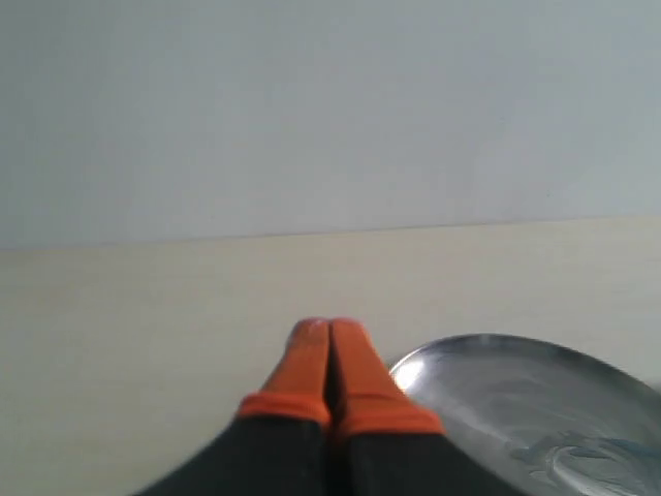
Measured from the camera, the surface at (537,401) is 43 cm away.
The camera sees the surface at (294,136) at a depth of 65 cm.
The estimated depth of the surface at (229,195) from the camera is 67 cm.
Measured point to point, the surface at (385,147) and the surface at (489,49) are 18 cm apart.
From the viewpoint of this photo, the surface at (313,179) is 68 cm away.
The z-distance from the camera to the surface at (117,204) is 65 cm.
The z-distance from the camera to the surface at (385,147) is 68 cm.
The range from the camera to the surface at (489,49) is 65 cm.
